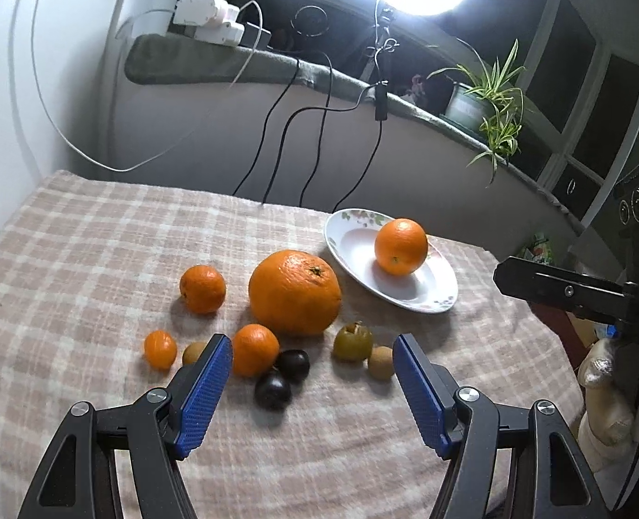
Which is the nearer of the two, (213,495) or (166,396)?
(166,396)

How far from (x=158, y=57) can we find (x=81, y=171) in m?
0.229

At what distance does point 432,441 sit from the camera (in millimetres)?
68

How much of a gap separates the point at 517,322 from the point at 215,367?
461 mm

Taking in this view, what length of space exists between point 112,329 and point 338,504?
19.9cm

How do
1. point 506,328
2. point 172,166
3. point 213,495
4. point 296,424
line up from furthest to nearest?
point 172,166 > point 506,328 > point 296,424 > point 213,495

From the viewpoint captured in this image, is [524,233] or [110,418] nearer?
[110,418]

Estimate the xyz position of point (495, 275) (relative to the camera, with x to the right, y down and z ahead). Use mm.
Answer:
(86, 8, 121)

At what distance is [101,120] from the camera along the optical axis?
35.2 centimetres

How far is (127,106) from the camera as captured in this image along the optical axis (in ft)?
1.167

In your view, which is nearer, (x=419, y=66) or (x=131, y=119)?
(x=131, y=119)

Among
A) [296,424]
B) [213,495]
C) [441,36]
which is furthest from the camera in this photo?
[441,36]

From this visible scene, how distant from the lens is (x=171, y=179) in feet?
1.519

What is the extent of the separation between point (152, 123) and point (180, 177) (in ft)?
0.389

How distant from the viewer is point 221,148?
45.1 cm

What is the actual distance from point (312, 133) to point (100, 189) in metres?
0.354

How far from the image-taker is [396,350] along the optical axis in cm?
11.3

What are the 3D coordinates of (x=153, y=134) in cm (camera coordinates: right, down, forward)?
(-28.6, -21.8, 40.2)

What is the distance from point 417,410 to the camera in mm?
84

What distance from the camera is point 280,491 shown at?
5.08 inches

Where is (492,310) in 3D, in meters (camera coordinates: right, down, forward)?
(0.258, 0.075, 0.366)

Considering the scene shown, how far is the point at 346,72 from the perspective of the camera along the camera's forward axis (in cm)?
48.0

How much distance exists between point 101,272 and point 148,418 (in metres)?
0.202
